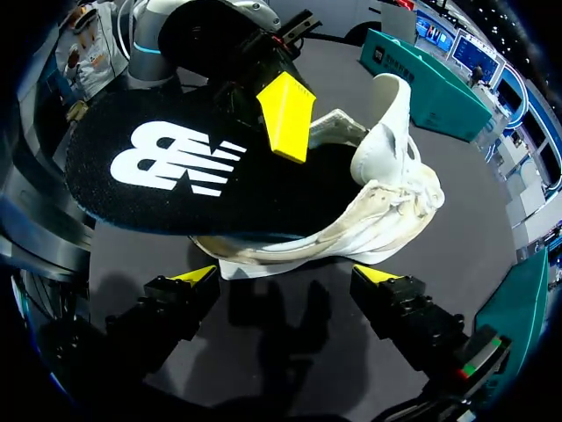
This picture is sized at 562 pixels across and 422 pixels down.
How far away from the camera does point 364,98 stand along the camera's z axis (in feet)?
1.107

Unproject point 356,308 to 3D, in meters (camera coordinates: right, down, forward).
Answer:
(0.077, 0.113, 0.164)

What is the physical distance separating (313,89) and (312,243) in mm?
349

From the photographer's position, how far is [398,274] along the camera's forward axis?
7.11 inches

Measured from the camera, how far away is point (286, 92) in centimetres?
7.5

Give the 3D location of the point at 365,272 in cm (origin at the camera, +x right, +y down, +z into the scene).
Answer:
(4.6, 4.0, 9.3)

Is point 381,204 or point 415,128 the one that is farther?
point 415,128

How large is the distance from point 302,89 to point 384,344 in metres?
0.249

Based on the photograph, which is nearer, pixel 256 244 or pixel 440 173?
pixel 256 244

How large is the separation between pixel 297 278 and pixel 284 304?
1.21 inches

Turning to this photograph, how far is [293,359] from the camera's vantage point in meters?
0.138

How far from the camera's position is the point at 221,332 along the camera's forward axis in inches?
5.78

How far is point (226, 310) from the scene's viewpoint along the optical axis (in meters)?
0.158

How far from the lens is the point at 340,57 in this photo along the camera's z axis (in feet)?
1.523

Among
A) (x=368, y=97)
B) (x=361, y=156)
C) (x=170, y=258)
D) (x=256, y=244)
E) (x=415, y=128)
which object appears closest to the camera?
(x=361, y=156)

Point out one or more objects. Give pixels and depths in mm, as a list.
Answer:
- tongue [391,109]: 73 mm

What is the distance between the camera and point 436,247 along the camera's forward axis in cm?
19.6

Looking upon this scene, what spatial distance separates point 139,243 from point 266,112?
0.728 ft
